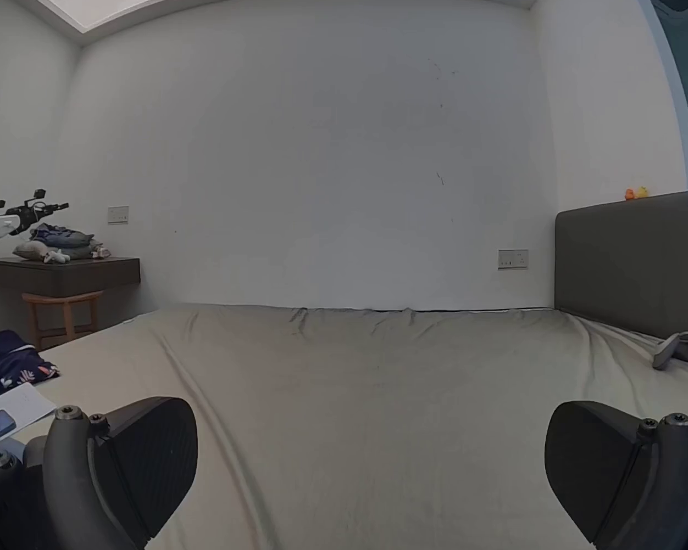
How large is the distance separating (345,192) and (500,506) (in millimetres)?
1340

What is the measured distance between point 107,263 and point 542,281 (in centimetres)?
221.3

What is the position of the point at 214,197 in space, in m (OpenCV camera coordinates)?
(-0.657, -0.376, 1.465)

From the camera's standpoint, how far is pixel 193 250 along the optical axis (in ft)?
4.920

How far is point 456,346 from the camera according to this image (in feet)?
3.100

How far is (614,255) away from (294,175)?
145.0 cm

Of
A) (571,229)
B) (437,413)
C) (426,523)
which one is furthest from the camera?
(571,229)

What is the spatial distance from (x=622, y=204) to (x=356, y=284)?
121.1 cm

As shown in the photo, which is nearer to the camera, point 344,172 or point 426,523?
point 426,523

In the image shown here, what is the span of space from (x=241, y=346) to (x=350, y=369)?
0.369 m

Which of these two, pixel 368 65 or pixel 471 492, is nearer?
pixel 471 492

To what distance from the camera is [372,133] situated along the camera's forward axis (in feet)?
4.570

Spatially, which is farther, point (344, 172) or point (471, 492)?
point (344, 172)

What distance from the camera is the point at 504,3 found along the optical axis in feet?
4.061

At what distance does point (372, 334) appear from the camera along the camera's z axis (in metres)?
1.102

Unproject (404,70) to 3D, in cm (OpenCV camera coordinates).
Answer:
(29.1, -104.3, 134.6)

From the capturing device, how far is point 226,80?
1.396 m

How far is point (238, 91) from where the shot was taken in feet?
4.593

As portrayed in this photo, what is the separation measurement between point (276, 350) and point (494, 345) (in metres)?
0.684

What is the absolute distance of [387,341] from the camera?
1017 mm

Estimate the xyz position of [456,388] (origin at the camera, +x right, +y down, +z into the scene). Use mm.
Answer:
(251, 263, 654)

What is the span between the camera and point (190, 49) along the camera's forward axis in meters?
1.381

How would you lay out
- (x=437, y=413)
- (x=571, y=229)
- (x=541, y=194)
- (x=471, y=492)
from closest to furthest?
1. (x=471, y=492)
2. (x=437, y=413)
3. (x=571, y=229)
4. (x=541, y=194)
